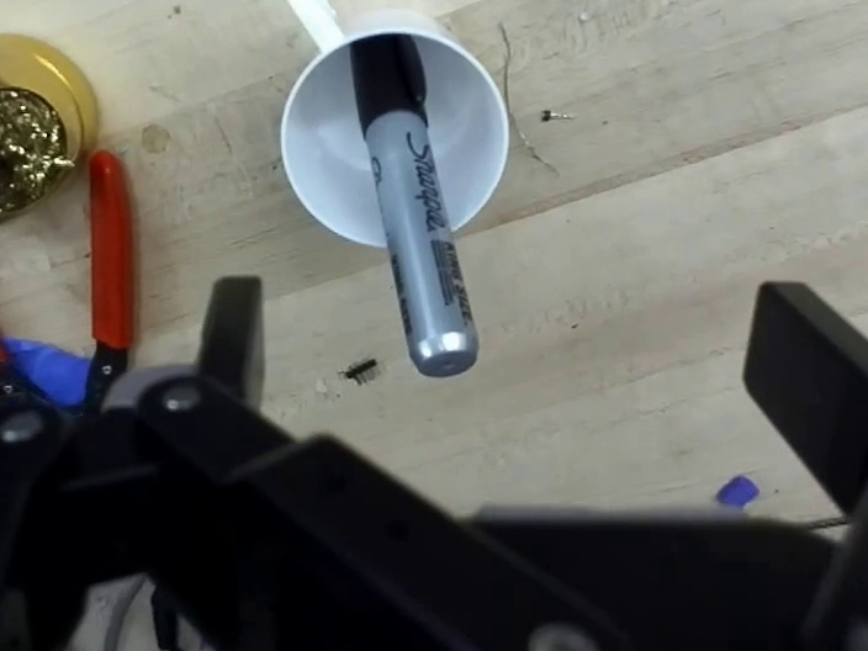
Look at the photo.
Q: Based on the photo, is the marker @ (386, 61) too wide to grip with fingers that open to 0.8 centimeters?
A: Yes.
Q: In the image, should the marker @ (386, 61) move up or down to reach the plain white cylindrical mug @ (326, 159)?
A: Down.
